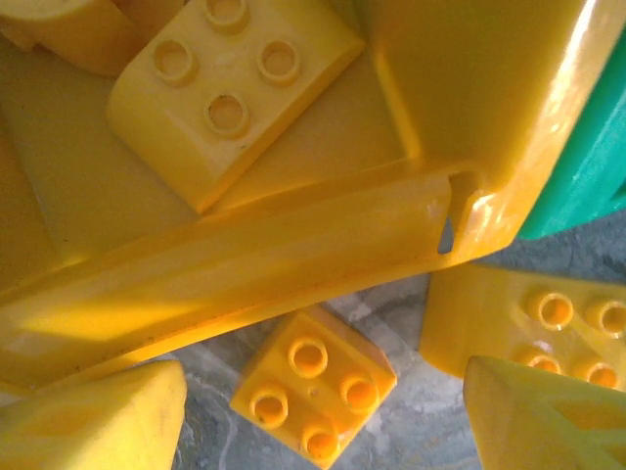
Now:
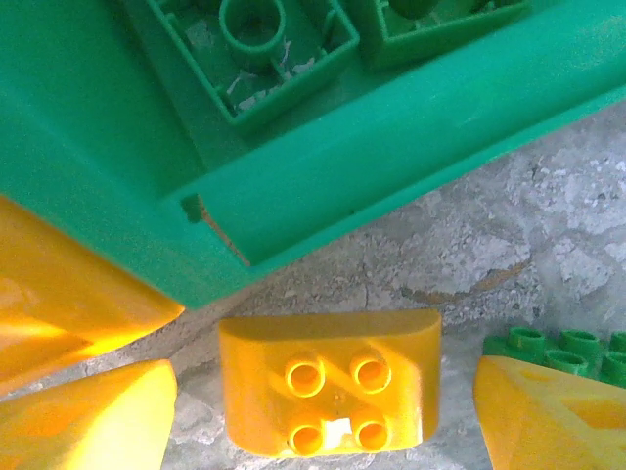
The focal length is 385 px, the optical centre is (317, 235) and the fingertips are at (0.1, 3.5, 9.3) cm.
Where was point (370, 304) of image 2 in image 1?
[573, 265]
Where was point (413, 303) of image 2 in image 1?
[611, 272]
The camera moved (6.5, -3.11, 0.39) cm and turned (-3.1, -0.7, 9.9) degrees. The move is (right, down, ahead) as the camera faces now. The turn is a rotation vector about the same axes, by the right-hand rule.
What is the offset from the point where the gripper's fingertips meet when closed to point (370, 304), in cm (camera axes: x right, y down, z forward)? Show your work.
Match in image 1: (573, 265)
Lens distortion: small
Corrected for the turn = (573, 265) rotated by (3.1, 0.7, -9.9) degrees = (579, 199)
Parallax in x = 579 - 370 = 209 px
Pixels from centre = 579 - 317 = 262 px
Depth = (focal length * move right - pixels from centre * move ahead) / parallax = (385 * 6.5 - 262 * 0.39) / 209 = (2502.5 - 102.18) / 209 = 2400.32 / 209 = 11.5 cm
Right of the camera = (x - centre x) * depth / focal length = (370 - 317) * 11.5 / 385 = 1.6 cm
Down from the camera = (y - centre y) * depth / focal length = (304 - 235) * 11.5 / 385 = 2.1 cm
Offset = (right, down, depth) - fingertips = (1.6, 2.1, 11.5) - (0.1, 3.5, 9.3) = (1.5, -1.4, 2.2) cm
Between the fingers? no
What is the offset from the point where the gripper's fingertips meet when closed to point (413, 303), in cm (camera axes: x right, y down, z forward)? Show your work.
Match in image 1: (611, 272)
Lens distortion: small
Corrected for the turn = (611, 272) rotated by (3.1, 0.7, -9.9) degrees = (619, 200)
Parallax in x = 619 - 413 = 206 px
Pixels from centre = 619 - 317 = 302 px
Depth = (focal length * move right - pixels from centre * move ahead) / parallax = (385 * 6.5 - 302 * 0.39) / 206 = (2502.5 - 117.78) / 206 = 2384.72 / 206 = 11.6 cm
Right of the camera = (x - centre x) * depth / focal length = (413 - 317) * 11.6 / 385 = 2.9 cm
Down from the camera = (y - centre y) * depth / focal length = (303 - 235) * 11.6 / 385 = 2.0 cm
Offset = (right, down, depth) - fingertips = (2.9, 2.0, 11.6) - (0.1, 3.5, 9.3) = (2.8, -1.5, 2.3) cm
Between the fingers? no
